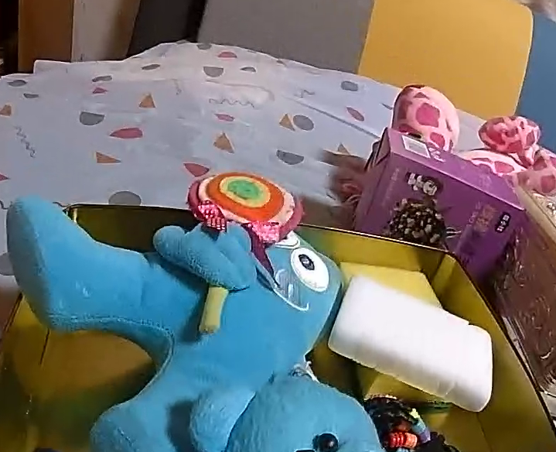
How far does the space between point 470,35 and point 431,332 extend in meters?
0.954

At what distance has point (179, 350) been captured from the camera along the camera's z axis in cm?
19.4

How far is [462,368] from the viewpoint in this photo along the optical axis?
23.5 centimetres

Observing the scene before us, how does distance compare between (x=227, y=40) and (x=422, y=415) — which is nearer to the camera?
(x=422, y=415)

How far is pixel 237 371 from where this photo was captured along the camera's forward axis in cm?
19.2

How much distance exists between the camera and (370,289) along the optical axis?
0.882 feet

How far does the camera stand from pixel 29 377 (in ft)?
0.677

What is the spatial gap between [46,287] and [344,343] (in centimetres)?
14.9

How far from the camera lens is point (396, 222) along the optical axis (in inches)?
14.06

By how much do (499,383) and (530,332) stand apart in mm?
71

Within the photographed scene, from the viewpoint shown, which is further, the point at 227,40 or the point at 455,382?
the point at 227,40

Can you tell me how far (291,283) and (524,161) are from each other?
37.5 cm

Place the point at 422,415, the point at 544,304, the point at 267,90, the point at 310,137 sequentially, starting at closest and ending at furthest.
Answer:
the point at 422,415 → the point at 544,304 → the point at 310,137 → the point at 267,90

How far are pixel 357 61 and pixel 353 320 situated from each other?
0.899 metres

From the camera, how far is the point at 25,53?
1.110 metres

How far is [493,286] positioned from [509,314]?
0.032 metres

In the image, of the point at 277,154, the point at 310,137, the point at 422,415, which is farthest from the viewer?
the point at 310,137

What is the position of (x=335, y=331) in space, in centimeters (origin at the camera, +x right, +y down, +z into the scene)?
(3.1, 5.3, 24.2)

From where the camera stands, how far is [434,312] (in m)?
0.267

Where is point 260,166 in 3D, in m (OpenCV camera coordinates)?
(-0.016, -0.061, 0.493)

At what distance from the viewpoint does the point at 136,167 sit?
1.446ft

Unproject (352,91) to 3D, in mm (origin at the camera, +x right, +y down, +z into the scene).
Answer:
(135, -235, 802)

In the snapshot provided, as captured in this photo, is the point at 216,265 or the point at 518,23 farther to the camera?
the point at 518,23
